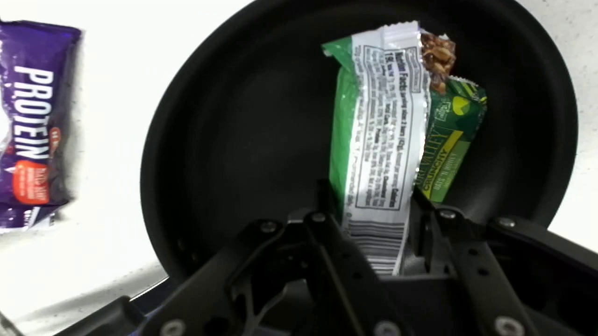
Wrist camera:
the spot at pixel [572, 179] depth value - 311 millimetres.
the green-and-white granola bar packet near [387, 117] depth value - 135 millimetres.
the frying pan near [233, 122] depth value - 238 millimetres.
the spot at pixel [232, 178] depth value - 257 millimetres.
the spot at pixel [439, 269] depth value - 110 millimetres.
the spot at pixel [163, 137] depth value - 188 millimetres.
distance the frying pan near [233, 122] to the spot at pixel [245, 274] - 154 millimetres.
